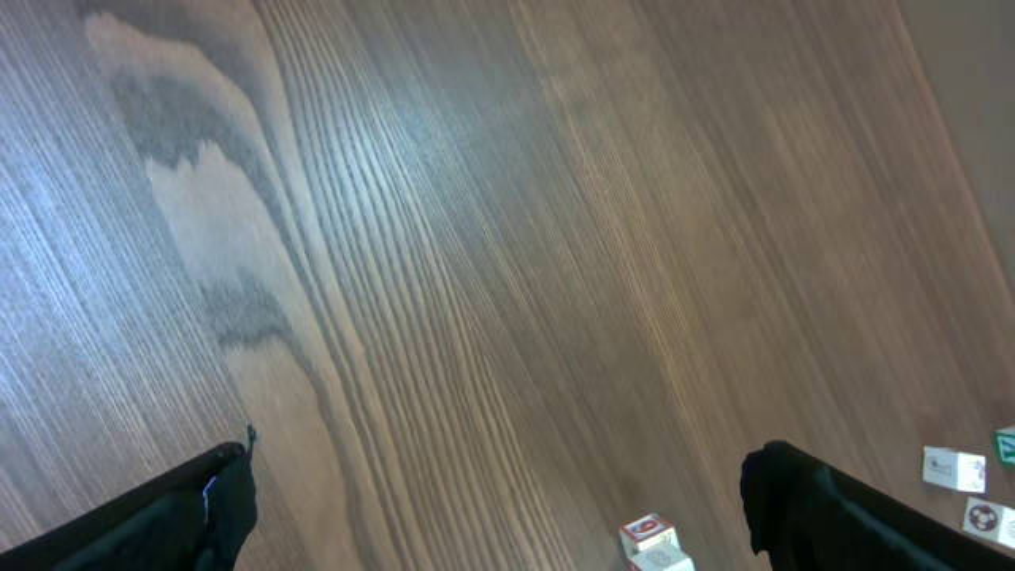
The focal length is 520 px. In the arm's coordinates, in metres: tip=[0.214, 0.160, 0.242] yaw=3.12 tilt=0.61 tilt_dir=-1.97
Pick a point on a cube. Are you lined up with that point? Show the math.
Cube: pixel (651, 532)
Going straight down, the gripper lands at: (409, 376)
Gap right in the image ≈ 0.164 m
Gap up in the image ≈ -0.106 m
Image right, in the arm's axes = (cos(yaw), sin(yaw)) = (cos(3.12), sin(3.12)) = (-1.000, 0.022)
Image up, in the arm's axes = (-sin(yaw), cos(yaw)) = (-0.022, -1.000)
Move = gap right × image right + gap up × image up = 0.164 × (-1.000, 0.022) + (-0.106) × (-0.022, -1.000) = (-0.162, 0.110) m
New position = tip + move = (0.214, 0.160) + (-0.162, 0.110) = (0.052, 0.270) m
Length of the move = √((-0.162)² + 0.110²) = 0.196 m
Lined up (within 0.02 m)? 0.196 ≥ 0.02, so no
